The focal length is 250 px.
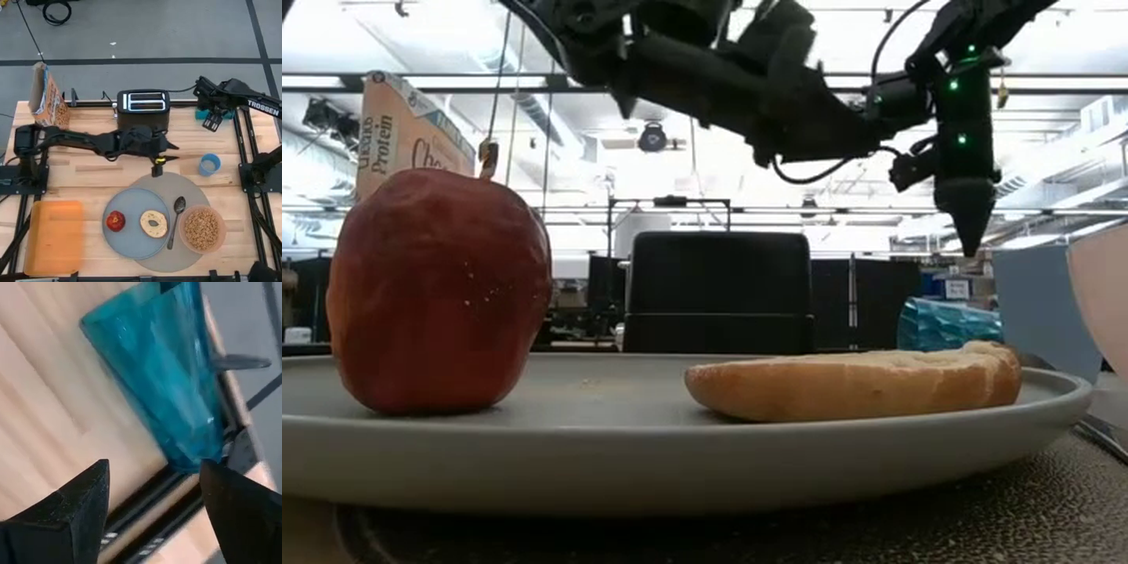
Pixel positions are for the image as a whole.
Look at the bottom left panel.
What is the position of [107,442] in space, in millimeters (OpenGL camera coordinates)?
(-33, -19, -252)

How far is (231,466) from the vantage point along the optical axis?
1.004 ft

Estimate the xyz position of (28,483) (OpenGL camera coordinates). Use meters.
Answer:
(-0.103, -0.055, -0.229)

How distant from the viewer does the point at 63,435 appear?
0.231 meters

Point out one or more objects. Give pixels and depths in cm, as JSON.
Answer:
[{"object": "teal tumbler", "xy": [159, 369], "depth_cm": 20.0}]

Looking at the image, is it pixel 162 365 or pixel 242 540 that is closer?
pixel 242 540

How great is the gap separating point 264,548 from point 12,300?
0.214m

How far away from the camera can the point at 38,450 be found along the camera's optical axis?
0.225 metres

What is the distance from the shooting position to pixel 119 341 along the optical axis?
0.187m

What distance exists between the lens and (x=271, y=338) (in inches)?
55.70

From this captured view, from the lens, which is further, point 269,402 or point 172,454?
point 269,402

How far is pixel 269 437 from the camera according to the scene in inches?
64.53

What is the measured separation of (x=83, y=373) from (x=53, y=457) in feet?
0.269

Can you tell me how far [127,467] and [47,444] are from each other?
87 millimetres

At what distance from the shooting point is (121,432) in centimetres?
25.5

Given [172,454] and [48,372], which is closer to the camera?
[48,372]

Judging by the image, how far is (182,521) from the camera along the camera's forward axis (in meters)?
0.303

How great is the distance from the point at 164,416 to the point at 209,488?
0.131 metres
